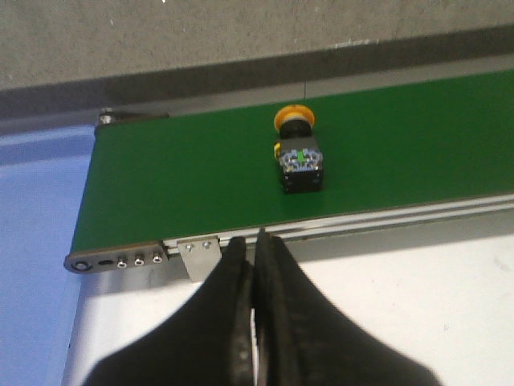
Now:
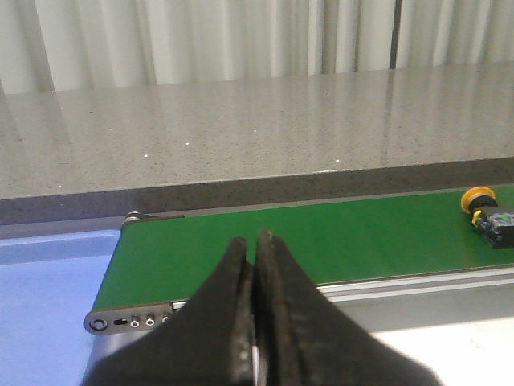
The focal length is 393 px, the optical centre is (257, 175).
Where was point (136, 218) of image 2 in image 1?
[112, 118]
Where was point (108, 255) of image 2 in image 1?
[89, 153]
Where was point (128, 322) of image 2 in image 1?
[114, 263]
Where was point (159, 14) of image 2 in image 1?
out of view
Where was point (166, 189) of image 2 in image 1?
[142, 77]
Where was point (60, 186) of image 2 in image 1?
[10, 75]
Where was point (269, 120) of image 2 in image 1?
out of view
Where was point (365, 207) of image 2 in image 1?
[391, 98]
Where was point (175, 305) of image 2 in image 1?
[166, 243]
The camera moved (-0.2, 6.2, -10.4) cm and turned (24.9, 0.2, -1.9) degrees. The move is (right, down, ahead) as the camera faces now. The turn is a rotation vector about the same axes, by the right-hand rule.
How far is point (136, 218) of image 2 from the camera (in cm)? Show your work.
Same point in image 1: (112, 118)
Lens distortion: small
Corrected for the turn = (112, 118) rotated by (-24.9, -0.2, 1.9) degrees = (105, 287)
Parallax in y = 287 − 218 = 69 px
Pixels from centre = 287 − 175 = 112 px
Depth = (focal length × move down − pixels from centre × move ahead) ÷ parallax = (393 × 6.2 − 112 × (-10.4)) ÷ 69 = (2436.6 − (-1164.8)) ÷ 69 = 3601.4 ÷ 69 = 52.2 cm
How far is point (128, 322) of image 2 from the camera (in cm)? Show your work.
Same point in image 1: (114, 263)
Lens distortion: small
Corrected for the turn = (114, 263) rotated by (-24.9, -0.2, 1.9) degrees = (73, 470)
Parallax in y = 470 − 322 = 148 px
Pixels from centre = 470 − 175 = 295 px
Depth = (focal length × move down − pixels from centre × move ahead) ÷ parallax = (393 × 6.2 − 295 × (-10.4)) ÷ 148 = (2436.6 − (-3068)) ÷ 148 = 5504.6 ÷ 148 = 37.2 cm
